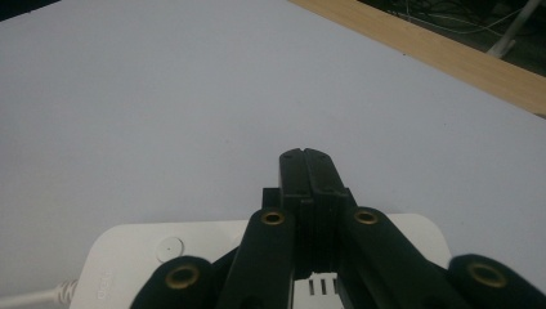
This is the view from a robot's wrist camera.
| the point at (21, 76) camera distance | 11.4 in |
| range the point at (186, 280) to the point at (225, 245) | 4.2 in |
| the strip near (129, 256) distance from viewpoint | 6.1 in |
